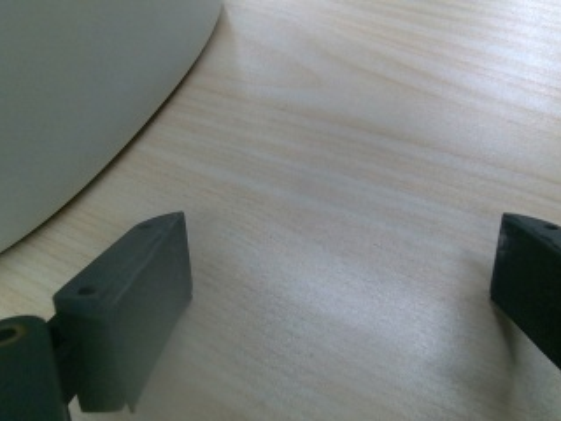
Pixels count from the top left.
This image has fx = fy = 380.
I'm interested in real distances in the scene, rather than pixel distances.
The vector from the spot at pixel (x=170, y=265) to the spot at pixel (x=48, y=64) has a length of 3 in.
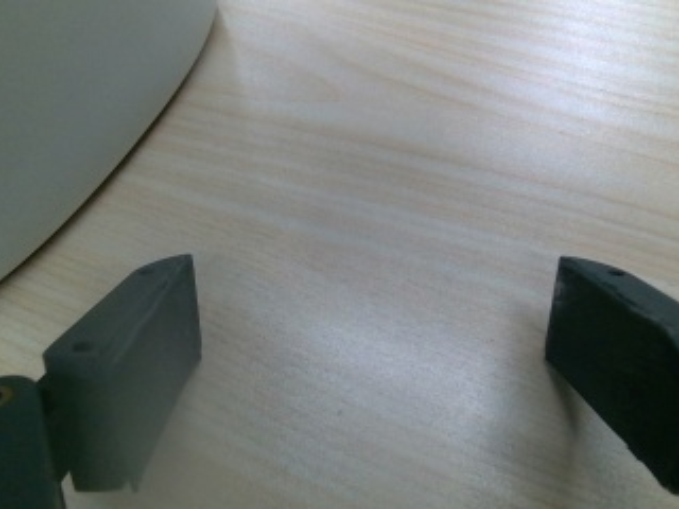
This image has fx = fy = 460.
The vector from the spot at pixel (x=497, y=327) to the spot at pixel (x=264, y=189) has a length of 3 in.
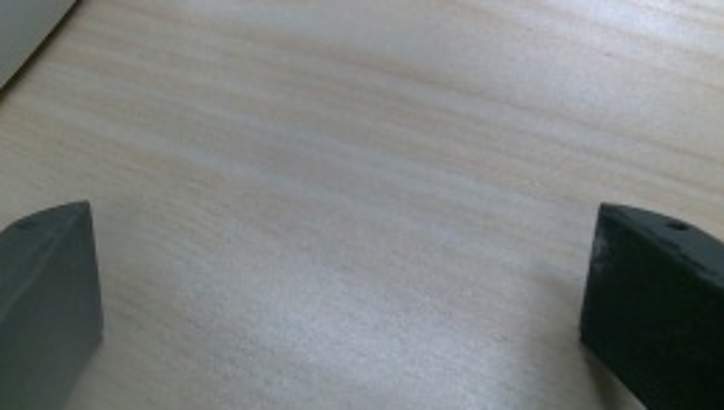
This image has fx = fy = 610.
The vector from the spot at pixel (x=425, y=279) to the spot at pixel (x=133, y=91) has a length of 3 in.
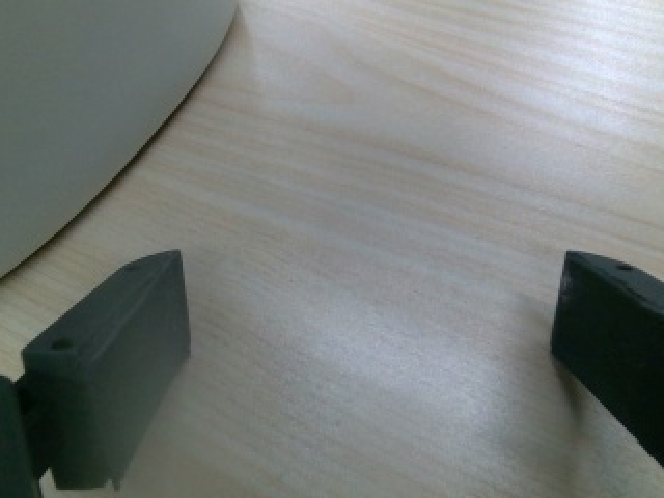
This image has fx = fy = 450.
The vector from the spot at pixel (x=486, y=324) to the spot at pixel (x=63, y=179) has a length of 5 in.
